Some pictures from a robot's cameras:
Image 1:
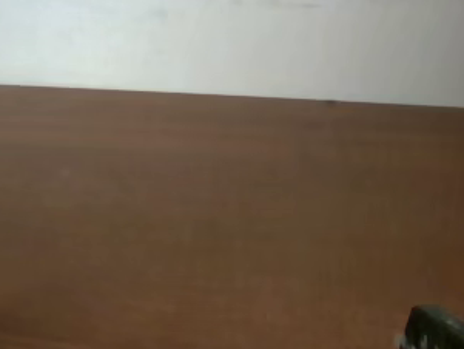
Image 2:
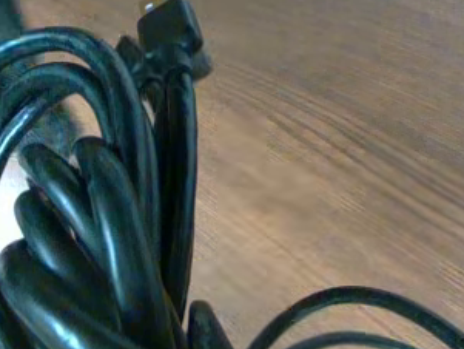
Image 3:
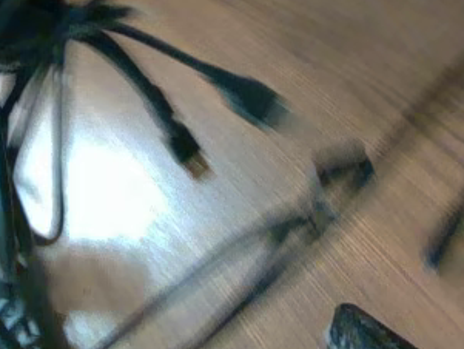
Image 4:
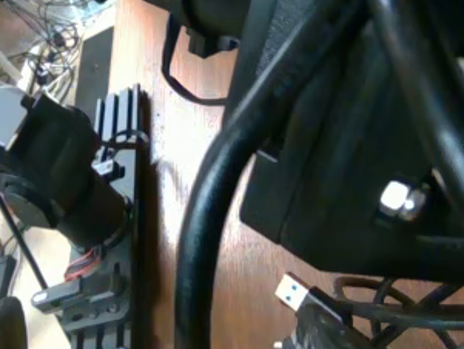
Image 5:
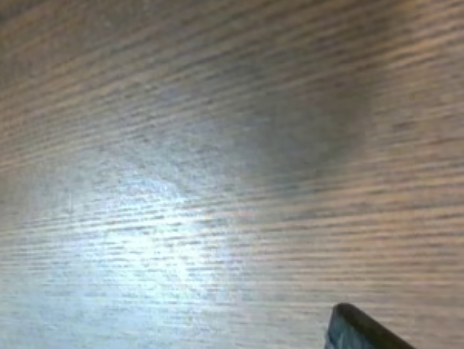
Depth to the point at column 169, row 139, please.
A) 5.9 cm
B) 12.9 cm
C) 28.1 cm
B
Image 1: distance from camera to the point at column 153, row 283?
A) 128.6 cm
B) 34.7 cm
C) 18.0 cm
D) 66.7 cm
B
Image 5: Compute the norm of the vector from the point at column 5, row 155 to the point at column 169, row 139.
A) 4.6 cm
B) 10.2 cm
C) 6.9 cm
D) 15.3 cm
C
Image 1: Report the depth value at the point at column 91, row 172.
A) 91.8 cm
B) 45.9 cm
B
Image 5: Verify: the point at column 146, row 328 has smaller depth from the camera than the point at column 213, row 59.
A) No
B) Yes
A
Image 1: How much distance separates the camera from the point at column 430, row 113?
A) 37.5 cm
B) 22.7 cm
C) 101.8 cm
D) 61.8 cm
D
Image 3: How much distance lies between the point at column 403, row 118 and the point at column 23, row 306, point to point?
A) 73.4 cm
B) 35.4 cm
B
